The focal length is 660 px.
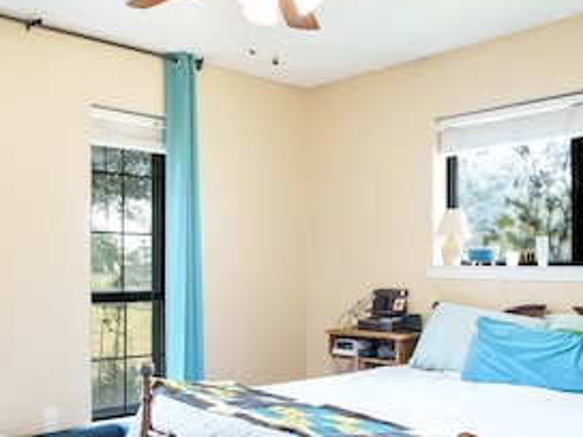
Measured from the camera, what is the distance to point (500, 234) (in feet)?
13.7

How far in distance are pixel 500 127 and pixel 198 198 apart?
183cm

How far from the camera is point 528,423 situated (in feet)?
8.63

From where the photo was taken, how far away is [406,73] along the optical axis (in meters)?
4.45

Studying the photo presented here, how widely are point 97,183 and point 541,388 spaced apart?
8.67 feet

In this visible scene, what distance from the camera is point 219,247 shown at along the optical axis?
4383 millimetres

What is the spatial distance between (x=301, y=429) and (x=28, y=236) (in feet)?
6.63

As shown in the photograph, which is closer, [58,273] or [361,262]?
[58,273]

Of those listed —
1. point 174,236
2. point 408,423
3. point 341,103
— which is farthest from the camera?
point 341,103

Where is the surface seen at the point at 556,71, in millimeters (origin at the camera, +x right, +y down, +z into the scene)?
(1399, -777, 3802)

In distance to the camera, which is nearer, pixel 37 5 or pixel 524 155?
pixel 37 5

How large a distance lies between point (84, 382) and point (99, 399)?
10.8 inches

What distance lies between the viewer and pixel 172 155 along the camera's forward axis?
13.3 ft

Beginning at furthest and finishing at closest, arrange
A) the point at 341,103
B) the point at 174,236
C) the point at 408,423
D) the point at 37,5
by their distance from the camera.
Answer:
the point at 341,103 → the point at 174,236 → the point at 37,5 → the point at 408,423

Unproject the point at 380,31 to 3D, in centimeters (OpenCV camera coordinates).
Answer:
(47, -103, 381)

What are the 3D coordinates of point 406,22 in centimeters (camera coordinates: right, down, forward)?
(59, -103, 370)

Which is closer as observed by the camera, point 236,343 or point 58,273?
point 58,273

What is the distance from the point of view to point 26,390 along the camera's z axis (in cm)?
339

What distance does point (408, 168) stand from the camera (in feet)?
14.4

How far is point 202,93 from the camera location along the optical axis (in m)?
4.36

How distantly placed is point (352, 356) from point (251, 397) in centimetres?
163

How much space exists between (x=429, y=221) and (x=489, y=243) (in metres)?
0.38

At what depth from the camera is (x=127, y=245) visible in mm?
4042
